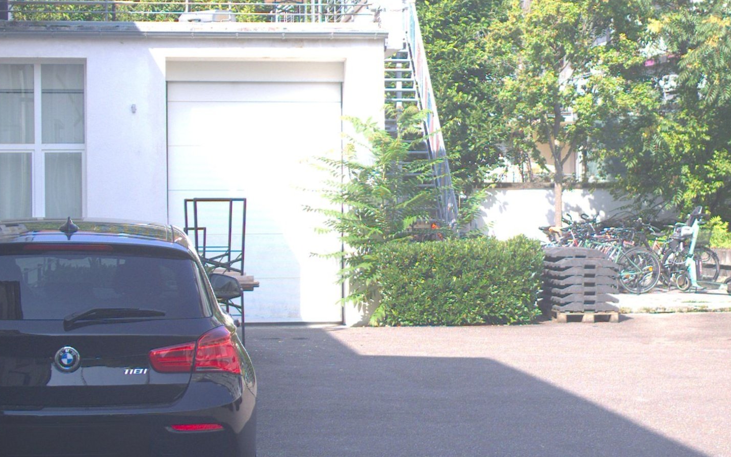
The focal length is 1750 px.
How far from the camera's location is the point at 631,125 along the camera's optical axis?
113 ft

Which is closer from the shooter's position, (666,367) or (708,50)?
(666,367)

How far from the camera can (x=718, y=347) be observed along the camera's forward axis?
1926cm

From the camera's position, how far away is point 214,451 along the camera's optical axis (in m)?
7.61

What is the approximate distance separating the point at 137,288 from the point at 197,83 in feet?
53.0

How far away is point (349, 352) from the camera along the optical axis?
1799 cm

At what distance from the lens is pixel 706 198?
31566 mm

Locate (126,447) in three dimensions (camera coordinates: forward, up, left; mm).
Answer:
(7548, -934, 1027)

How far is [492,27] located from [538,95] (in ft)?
16.3

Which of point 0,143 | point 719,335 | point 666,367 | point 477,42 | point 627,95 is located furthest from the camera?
point 477,42

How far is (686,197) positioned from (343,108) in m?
9.79

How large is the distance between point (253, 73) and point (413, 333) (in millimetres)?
5366

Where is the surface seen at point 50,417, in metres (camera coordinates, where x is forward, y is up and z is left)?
(7.51, -0.81, 1.35)

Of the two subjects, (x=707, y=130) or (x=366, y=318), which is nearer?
(x=366, y=318)

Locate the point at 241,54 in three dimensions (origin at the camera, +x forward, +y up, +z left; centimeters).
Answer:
(2359, 233, 166)

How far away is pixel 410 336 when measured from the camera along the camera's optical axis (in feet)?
66.6

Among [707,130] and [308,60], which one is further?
[707,130]

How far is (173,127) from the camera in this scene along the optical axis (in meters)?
23.5

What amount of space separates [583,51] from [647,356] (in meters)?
13.7

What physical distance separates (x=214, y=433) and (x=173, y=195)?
52.6ft

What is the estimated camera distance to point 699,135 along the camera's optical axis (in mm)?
31657

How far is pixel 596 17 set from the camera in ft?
101

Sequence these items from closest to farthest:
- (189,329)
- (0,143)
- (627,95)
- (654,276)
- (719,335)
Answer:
(189,329), (719,335), (0,143), (654,276), (627,95)
